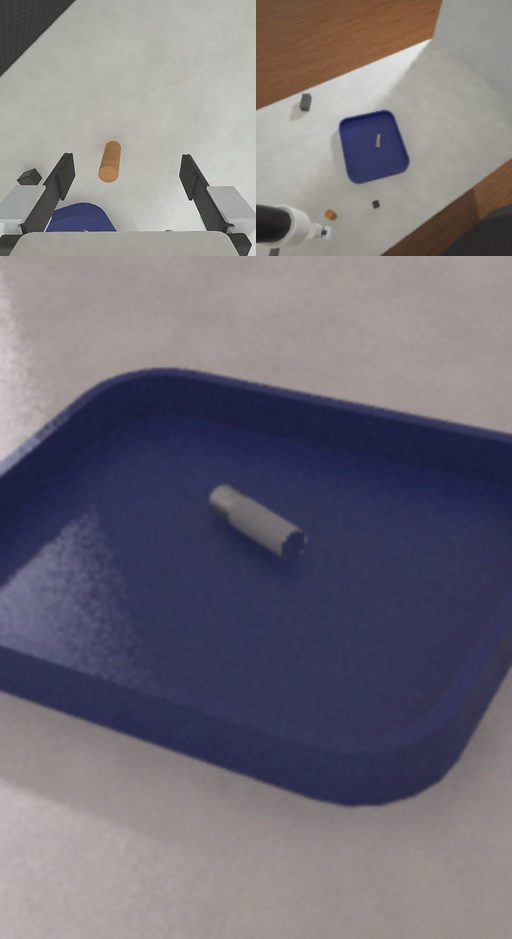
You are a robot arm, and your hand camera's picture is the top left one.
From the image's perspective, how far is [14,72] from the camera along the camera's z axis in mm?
214

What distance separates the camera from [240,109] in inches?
8.98

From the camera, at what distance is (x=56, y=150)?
0.26m

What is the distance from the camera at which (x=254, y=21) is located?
0.19 meters

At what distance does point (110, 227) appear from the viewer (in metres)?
0.30

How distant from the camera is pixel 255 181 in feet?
0.90

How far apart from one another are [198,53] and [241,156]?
0.552ft

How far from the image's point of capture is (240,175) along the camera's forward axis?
27.0cm

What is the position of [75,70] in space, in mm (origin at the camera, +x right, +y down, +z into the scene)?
(-62, -69, 212)

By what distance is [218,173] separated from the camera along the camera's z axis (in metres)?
0.27

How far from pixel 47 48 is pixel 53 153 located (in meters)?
0.14

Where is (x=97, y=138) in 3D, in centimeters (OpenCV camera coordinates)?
(-4.2, 1.5, 24.7)

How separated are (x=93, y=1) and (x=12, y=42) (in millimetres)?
612

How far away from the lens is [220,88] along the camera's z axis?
218mm

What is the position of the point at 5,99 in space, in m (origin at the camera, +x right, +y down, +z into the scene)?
(-0.156, -0.036, 0.227)
